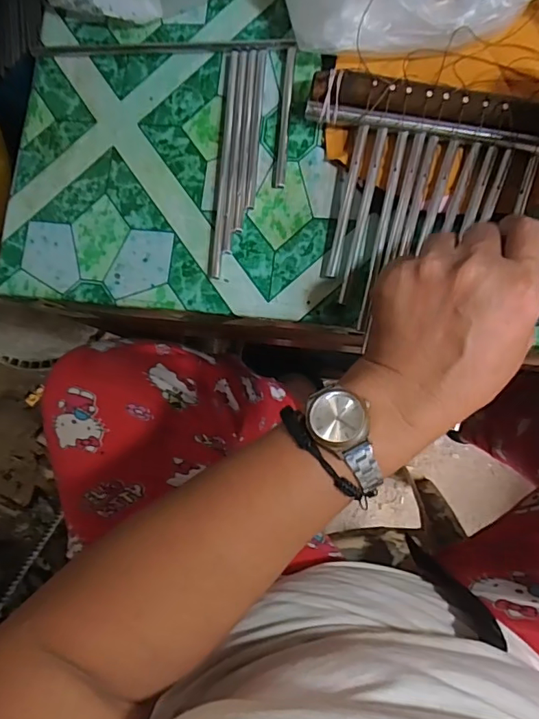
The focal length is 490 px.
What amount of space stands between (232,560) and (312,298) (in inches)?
6.45

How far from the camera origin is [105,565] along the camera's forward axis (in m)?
0.247

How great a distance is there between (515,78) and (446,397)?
0.212m

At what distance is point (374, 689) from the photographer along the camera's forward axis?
24.4 cm

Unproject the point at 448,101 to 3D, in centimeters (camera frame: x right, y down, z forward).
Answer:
(10.7, -15.5, 29.6)

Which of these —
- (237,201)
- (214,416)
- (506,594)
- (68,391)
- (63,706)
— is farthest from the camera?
(214,416)

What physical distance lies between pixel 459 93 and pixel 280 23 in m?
0.138

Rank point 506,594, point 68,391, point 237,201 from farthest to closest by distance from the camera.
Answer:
point 68,391 → point 506,594 → point 237,201

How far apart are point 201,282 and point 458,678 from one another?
26.9 centimetres

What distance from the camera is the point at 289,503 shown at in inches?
9.81

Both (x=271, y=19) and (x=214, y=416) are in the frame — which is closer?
(x=271, y=19)

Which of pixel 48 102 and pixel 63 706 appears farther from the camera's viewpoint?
pixel 48 102

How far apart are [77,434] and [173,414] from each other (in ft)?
0.266

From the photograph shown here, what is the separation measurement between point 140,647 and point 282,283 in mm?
217

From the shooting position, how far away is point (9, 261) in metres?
0.348

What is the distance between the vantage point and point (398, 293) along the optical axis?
25.2 centimetres

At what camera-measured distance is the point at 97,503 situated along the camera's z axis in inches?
15.62

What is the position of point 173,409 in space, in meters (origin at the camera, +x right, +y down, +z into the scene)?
(-0.086, 0.045, 0.443)

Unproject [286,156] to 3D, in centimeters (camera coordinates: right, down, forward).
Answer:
(1.2, -13.6, 33.1)

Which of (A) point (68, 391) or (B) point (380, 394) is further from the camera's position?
(A) point (68, 391)

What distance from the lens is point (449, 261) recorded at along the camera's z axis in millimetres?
242

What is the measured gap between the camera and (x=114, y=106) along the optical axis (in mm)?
352

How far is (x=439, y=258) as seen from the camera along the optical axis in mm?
244
